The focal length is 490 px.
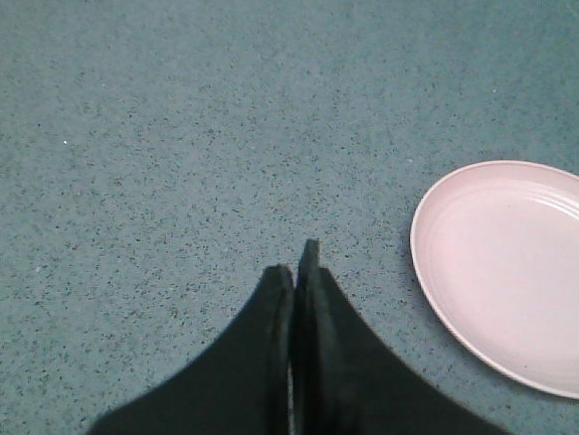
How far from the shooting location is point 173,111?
48.4cm

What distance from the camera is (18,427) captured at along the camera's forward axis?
0.310m

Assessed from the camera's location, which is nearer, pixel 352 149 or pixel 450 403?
pixel 450 403

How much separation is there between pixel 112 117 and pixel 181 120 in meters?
0.066

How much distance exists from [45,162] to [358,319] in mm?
418

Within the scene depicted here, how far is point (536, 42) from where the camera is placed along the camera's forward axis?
0.576 metres

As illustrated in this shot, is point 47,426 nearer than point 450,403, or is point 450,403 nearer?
point 450,403

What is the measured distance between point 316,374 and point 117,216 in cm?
35.4

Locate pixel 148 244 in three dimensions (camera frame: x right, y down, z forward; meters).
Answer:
(-0.110, 0.021, 0.391)

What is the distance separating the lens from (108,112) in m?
0.480

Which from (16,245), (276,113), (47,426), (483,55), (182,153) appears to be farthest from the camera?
(483,55)

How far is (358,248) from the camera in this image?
0.394m

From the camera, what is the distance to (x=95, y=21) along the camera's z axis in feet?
1.872

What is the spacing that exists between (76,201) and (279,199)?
6.59 inches

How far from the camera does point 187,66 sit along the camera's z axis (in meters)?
0.527

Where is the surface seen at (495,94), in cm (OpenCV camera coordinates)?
(21.9, -13.1, 51.6)

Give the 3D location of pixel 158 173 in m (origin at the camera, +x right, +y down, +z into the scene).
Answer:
(-0.115, -0.039, 0.436)

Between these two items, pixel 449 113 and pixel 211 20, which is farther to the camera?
pixel 211 20

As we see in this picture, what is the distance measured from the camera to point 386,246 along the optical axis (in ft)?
1.296

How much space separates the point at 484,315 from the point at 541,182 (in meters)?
0.140

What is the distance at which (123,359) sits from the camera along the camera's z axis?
33.6 centimetres

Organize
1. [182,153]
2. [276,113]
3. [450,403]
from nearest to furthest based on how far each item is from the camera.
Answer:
[450,403] → [182,153] → [276,113]

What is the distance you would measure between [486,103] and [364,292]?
0.878ft
